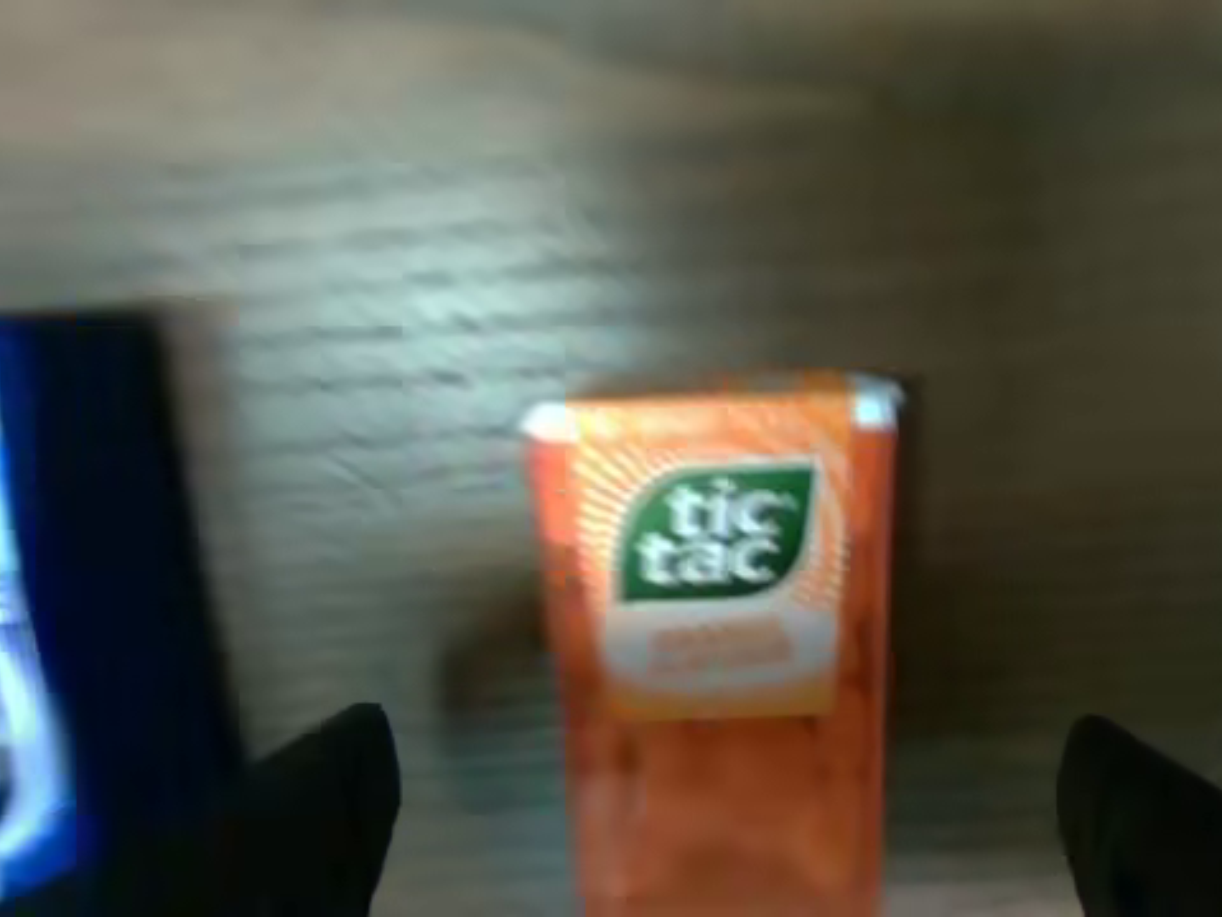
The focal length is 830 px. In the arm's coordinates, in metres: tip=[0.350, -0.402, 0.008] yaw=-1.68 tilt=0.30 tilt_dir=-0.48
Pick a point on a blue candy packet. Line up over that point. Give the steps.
Blue candy packet: pixel (19, 612)
Going straight down, the gripper lands at: (712, 766)
Offset right in the picture ≈ -0.073 m
Offset up in the picture ≈ 0.021 m
Picture right, in the arm's axes = (cos(yaw), sin(yaw)) = (cos(-1.68), sin(-1.68)) = (-0.109, -0.994)
Picture up, in the arm's axes = (-sin(yaw), cos(yaw)) = (0.994, -0.109)
Move = offset right · picture right + offset up · picture up = -0.073 · (-0.109, -0.994) + 0.021 · (0.994, -0.109) = (0.029, 0.070) m
New position = tip + move = (0.350, -0.402) + (0.029, 0.070) = (0.379, -0.332) m
Length of the move = √(0.029² + 0.070²) = 0.076 m
Lined up already (within 0.02 m)? 0.076 ≥ 0.02, so no
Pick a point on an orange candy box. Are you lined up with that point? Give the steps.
Orange candy box: pixel (716, 635)
Going straight down, the gripper lands at: (712, 766)
Offset right in the picture ≈ 0.000 m
Offset up in the picture ≈ 0.018 m
Picture right, in the arm's axes = (cos(yaw), sin(yaw)) = (cos(-1.68), sin(-1.68)) = (-0.109, -0.994)
Picture up, in the arm's axes = (-sin(yaw), cos(yaw)) = (0.994, -0.109)
Move = offset right · picture right + offset up · picture up = 0.000 · (-0.109, -0.994) + 0.018 · (0.994, -0.109) = (0.018, -0.002) m
New position = tip + move = (0.350, -0.402) + (0.018, -0.002) = (0.368, -0.404) m
Length of the move = √(0.018² + (-0.002)²) = 0.018 m
Lined up (within 0.02 m)? 0.018 < 0.02, so yes
